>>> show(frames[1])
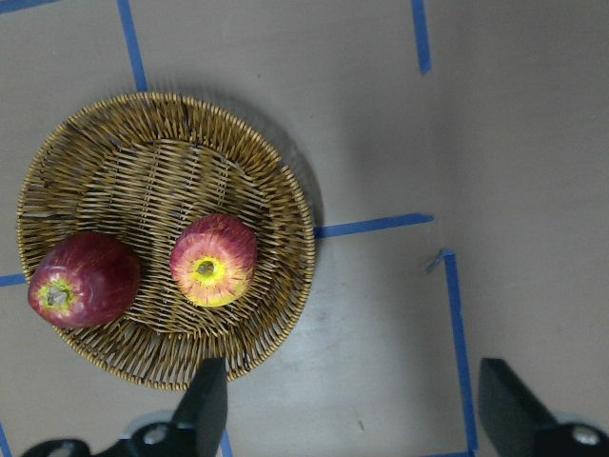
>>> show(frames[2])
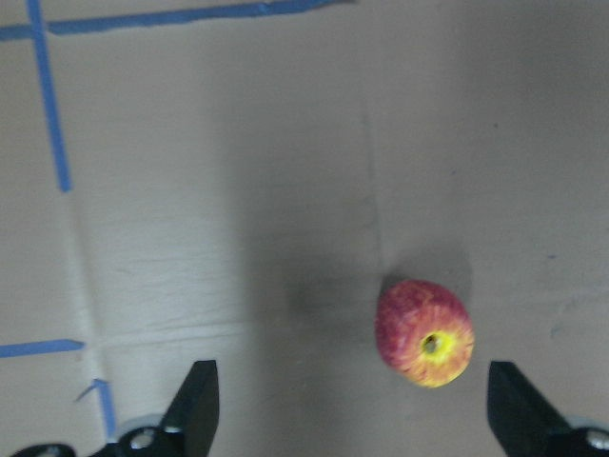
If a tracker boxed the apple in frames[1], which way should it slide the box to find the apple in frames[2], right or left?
Right

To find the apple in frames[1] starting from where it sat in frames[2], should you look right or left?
Left

